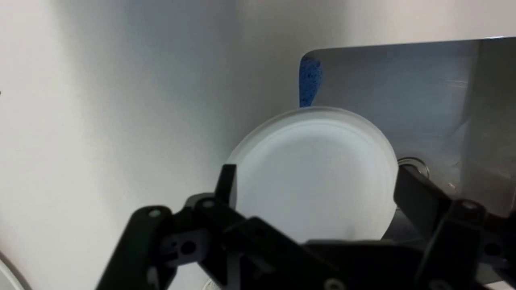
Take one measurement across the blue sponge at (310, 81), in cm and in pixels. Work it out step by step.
Physical size ≈ 2.6 cm
Opposite edges: (298, 80), (321, 82)
Size in pixels = √((321 - 298)² + (82 - 80)²) = 23 px
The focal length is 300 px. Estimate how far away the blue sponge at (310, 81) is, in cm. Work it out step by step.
Depth = focal length × physical size / size in pixels = 300 × 2.6 / 23 = 33.9 cm
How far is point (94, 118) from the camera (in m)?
0.306
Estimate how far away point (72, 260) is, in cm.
35.2
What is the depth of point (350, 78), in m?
0.417
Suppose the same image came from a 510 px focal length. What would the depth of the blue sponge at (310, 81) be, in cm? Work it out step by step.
Depth = focal length × physical size / size in pixels = 510 × 2.6 / 23 = 57.7 cm
